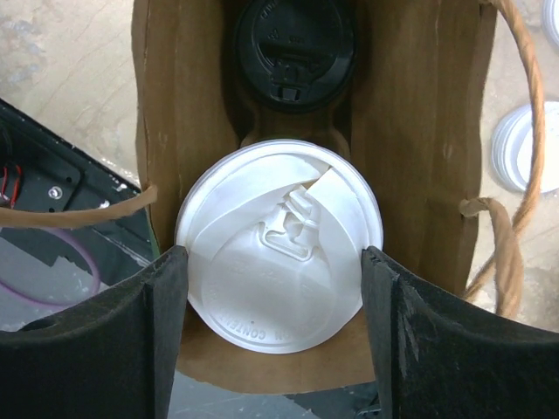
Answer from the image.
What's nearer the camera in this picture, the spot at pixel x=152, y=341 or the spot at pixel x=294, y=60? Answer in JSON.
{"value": "spot at pixel x=152, y=341"}
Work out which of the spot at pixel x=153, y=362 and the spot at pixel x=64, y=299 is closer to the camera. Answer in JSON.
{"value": "spot at pixel x=153, y=362"}
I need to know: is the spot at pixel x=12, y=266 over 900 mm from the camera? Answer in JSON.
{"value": false}
